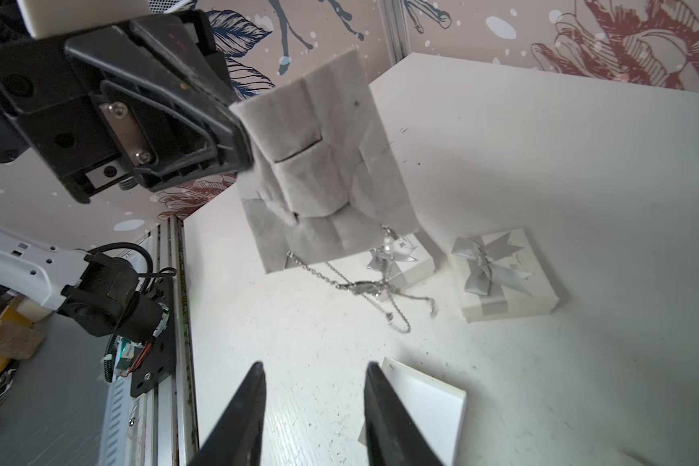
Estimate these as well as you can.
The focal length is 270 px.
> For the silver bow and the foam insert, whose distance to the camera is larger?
The silver bow
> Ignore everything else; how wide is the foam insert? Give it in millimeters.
59 millimeters
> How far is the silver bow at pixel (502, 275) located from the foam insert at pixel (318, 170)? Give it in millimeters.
245 millimeters
